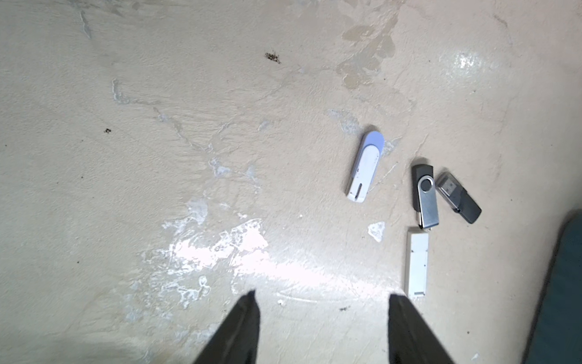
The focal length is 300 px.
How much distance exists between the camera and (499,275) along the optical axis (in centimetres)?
28.5

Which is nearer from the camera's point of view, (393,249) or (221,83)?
(221,83)

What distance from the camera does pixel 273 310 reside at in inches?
10.57

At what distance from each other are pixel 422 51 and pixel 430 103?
45 mm

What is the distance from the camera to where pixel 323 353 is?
279 mm

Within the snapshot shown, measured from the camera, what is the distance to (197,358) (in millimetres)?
77

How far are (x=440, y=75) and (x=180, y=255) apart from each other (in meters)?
0.265

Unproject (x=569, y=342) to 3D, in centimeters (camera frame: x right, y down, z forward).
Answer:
(25.1, 13.5, 25.2)

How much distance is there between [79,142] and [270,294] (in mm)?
180

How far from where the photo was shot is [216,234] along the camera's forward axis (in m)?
0.254

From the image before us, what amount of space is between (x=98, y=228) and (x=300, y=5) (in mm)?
223

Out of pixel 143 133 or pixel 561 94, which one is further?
pixel 561 94

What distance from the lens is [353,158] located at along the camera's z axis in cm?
25.4

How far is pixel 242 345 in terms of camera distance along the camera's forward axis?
85 mm

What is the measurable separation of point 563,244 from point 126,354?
1.318ft

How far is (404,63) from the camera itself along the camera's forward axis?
0.245 meters

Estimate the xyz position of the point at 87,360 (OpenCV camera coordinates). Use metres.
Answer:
(-0.148, 0.121, 0.261)

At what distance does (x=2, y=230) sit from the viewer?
0.241m

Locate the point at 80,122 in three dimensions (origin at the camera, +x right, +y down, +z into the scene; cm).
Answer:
(-14.9, -4.2, 23.4)

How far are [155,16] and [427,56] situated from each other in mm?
226
